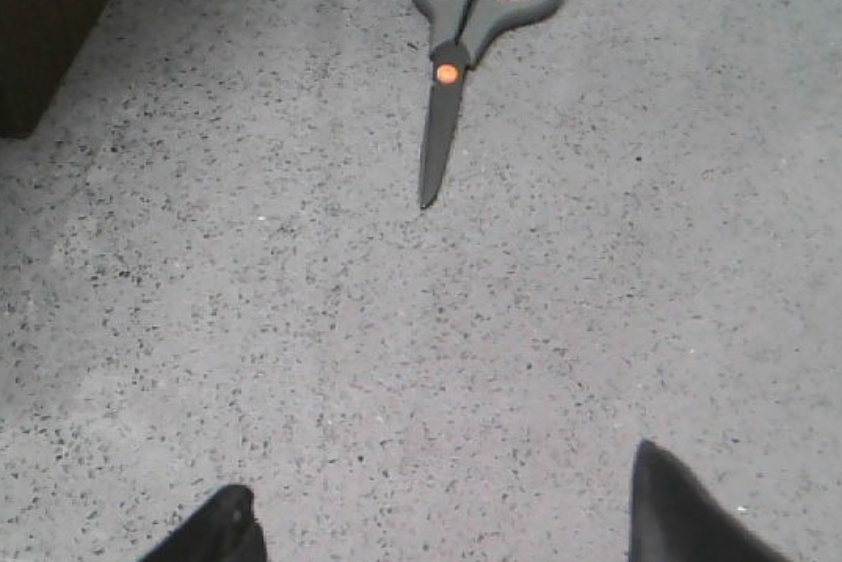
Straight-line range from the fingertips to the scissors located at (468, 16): 342 millimeters.
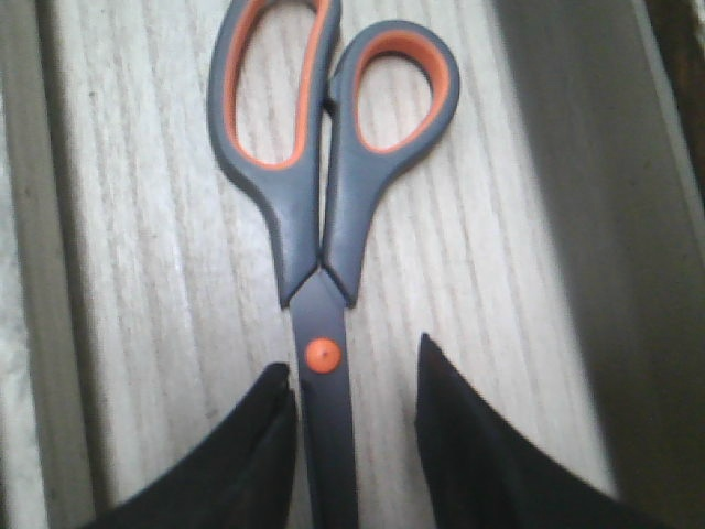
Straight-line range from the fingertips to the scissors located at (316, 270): 53 millimeters.
